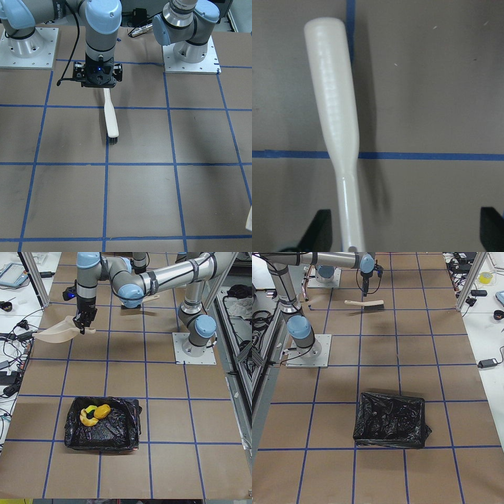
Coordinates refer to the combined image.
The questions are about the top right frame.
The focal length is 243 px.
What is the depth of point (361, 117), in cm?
30.5
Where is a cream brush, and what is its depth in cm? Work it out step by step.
Pixel: (334, 105)
Edge pixels: (323, 138), (358, 132)
Size in pixels = √((358 - 323)² + (138 - 132)²) = 36 px
Actual size ≈ 3.7 cm
Distance from the camera = focal length × actual size / size in pixels = 243 × 3.7 / 36 = 25.0 cm
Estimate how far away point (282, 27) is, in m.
0.267
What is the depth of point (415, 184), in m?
0.340
